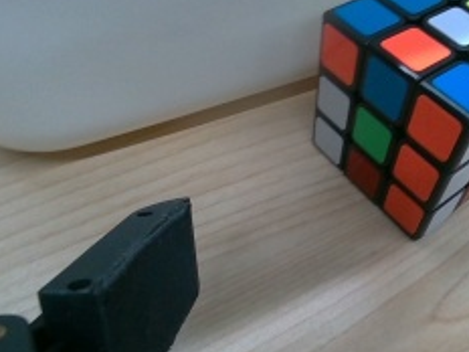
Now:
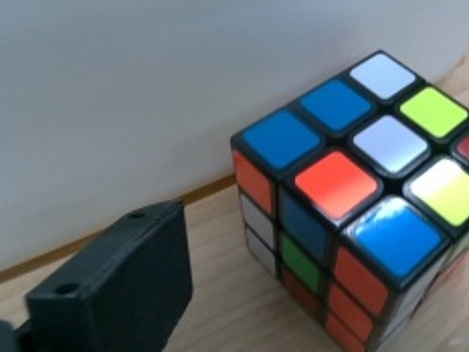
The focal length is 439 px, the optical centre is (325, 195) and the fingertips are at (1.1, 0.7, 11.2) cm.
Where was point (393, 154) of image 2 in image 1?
[462, 34]
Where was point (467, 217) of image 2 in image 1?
out of view
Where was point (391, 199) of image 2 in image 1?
[461, 64]
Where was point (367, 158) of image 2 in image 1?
[440, 34]
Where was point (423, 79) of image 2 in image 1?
out of view
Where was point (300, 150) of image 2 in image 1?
[383, 25]
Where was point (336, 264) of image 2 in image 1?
[412, 116]
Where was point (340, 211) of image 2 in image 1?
[420, 67]
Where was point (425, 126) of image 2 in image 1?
out of view
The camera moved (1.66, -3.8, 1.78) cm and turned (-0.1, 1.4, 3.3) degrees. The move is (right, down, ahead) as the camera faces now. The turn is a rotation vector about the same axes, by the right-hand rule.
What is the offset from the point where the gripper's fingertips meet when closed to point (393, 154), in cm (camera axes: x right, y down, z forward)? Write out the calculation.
Match in image 1: (462, 34)
Lens distortion: small
With the camera's turn undone = (462, 34) rotated by (0.1, -1.4, -3.3) degrees = (441, 27)
Shift in y = 27 - 154 = -127 px
Pixels from centre = 27 - 195 = -168 px
Depth = (focal length * move down - pixels from centre * move ahead) / shift = (439 * (-3.8) - (-168) * 1.78) / (-127) = (-1668.2 - (-299.04)) / (-127) = -1369.16 / (-127) = 10.8 cm
Right of the camera = (x - centre x) * depth / focal length = (393 - 325) * 10.8 / 439 = 1.7 cm
Down from the camera = (y - centre y) * depth / focal length = (154 - 195) * 10.8 / 439 = -1.0 cm
Offset = (right, down, depth) - fingertips = (1.7, -1.0, 10.8) - (1.1, 0.7, 11.2) = (0.6, -1.7, -0.4) cm
Between the fingers? maybe
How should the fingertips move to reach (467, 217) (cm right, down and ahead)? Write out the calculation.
Match in image 1: out of view, so can't triangulate
Estimated depth ~ 9.7 cm
Right of the camera = (x - centre x) * depth / focal length = (467 - 325) * 9.7 / 439 = 3.1 cm
Down from the camera = (y - centre y) * depth / focal length = (217 - 195) * 9.7 / 439 = 0.5 cm
Offset = (right, down, depth) - fingertips = (3.1, 0.5, 9.7) - (1.1, 0.7, 11.2) = (2.0, -0.2, -1.5) cm
Between the fingers? maybe
